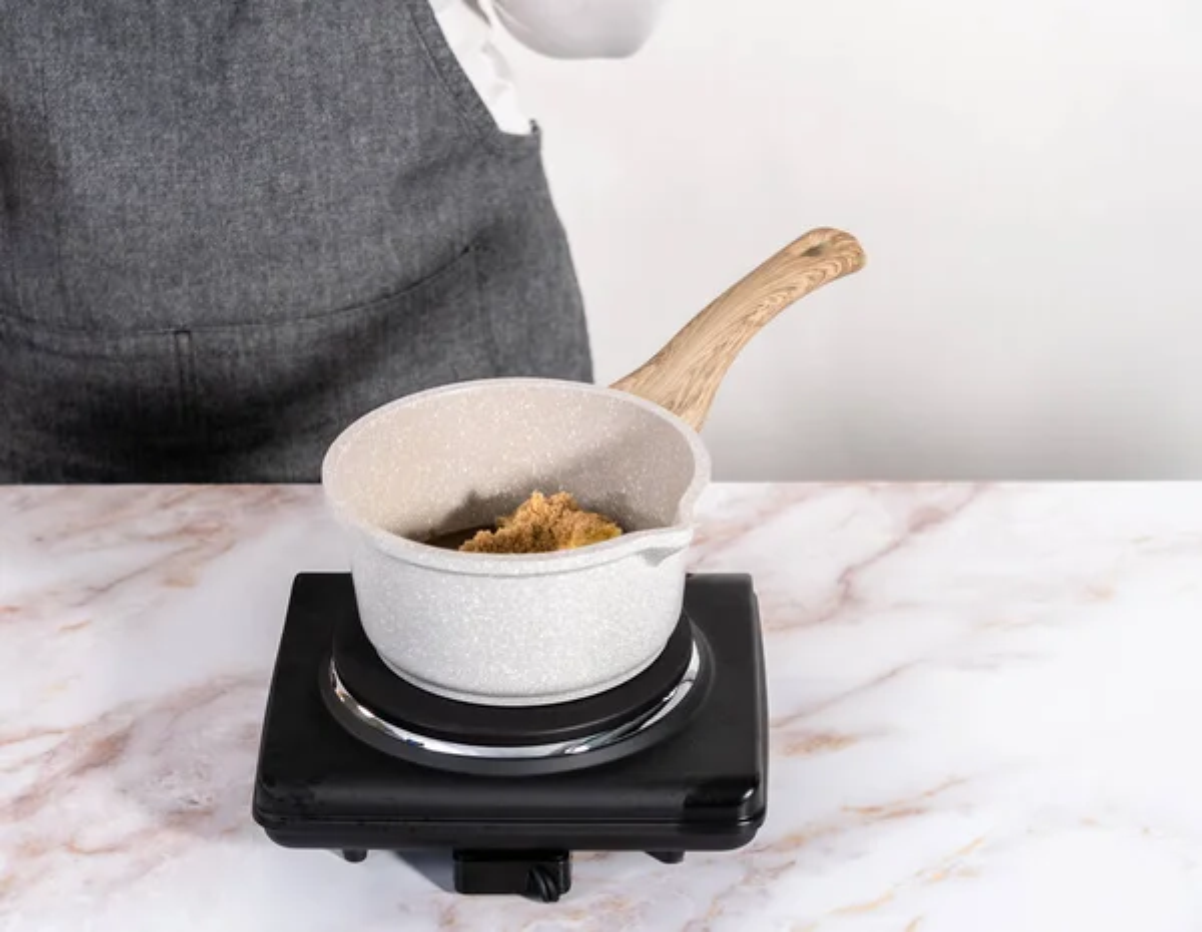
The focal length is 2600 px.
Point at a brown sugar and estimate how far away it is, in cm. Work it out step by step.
Pixel: (543, 528)
Edge pixels: (459, 548), (610, 520)
Size in the image = √((610 − 459)² + (548 − 520)²) = 154 px
Real size ≈ 7.0 cm
Depth = focal length × real size / size in the image = 2600 × 7.0 / 154 = 118.2 cm
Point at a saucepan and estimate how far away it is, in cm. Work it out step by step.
Pixel: (547, 453)
Edge pixels: (375, 646), (860, 249)
Size in the image = √((860 − 375)² + (646 − 249)²) = 627 px
Real size ≈ 28.9 cm
Depth = focal length × real size / size in the image = 2600 × 28.9 / 627 = 119.8 cm
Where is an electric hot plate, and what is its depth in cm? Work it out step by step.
Pixel: (513, 758)
Edge pixels: (261, 754), (766, 746)
Size in the image = √((766 − 261)² + (754 − 746)²) = 505 px
Real size ≈ 21.8 cm
Depth = focal length × real size / size in the image = 2600 × 21.8 / 505 = 112.2 cm
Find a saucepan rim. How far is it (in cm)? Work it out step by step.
Pixel: (521, 562)
Edge pixels: (325, 490), (698, 498)
Size in the image = √((698 − 325)² + (498 − 490)²) = 373 px
Real size ≈ 15.7 cm
Depth = focal length × real size / size in the image = 2600 × 15.7 / 373 = 109.4 cm
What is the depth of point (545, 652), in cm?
111.3
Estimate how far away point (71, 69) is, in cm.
154.7
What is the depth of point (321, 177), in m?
1.59
